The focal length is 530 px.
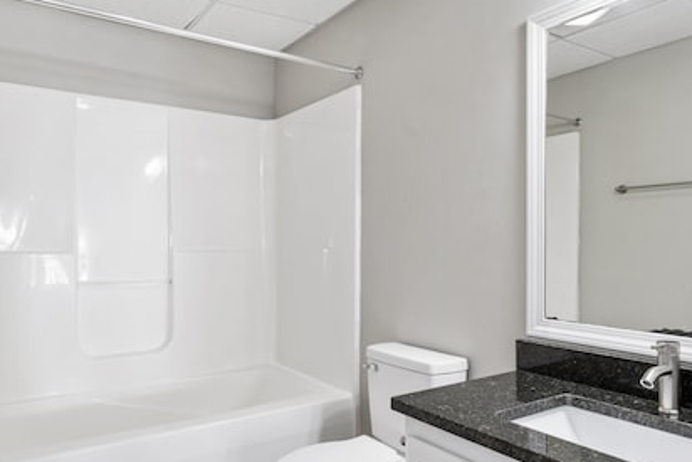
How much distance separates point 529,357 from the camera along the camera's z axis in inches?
68.0

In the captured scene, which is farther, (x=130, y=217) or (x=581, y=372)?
(x=130, y=217)

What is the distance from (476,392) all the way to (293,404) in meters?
1.16

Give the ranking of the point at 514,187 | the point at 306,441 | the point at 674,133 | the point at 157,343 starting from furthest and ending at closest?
1. the point at 157,343
2. the point at 306,441
3. the point at 514,187
4. the point at 674,133

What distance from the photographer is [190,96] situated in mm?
3086

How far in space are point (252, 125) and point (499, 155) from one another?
1.75 metres

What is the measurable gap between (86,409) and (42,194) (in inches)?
42.6

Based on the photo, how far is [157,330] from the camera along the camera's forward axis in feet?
9.47

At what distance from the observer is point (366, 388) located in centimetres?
255

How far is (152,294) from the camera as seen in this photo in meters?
2.88

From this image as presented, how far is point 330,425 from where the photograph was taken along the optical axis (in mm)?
2484

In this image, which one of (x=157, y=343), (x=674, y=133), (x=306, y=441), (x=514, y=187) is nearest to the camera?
(x=674, y=133)

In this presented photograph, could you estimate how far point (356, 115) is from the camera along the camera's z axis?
258 centimetres

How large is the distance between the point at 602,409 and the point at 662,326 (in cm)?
29

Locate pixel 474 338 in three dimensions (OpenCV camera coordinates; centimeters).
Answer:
(47, 40, 200)

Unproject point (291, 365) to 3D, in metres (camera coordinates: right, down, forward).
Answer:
(-0.32, 0.78, 3.05)

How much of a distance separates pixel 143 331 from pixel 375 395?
138 cm

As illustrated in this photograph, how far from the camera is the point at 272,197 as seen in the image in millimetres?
3265

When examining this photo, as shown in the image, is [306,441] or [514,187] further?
[306,441]

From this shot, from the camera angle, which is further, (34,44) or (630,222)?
(34,44)

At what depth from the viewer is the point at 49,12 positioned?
8.74 feet

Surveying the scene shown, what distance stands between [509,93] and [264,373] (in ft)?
6.69

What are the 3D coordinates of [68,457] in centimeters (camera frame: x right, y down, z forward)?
(-100, 82, 184)
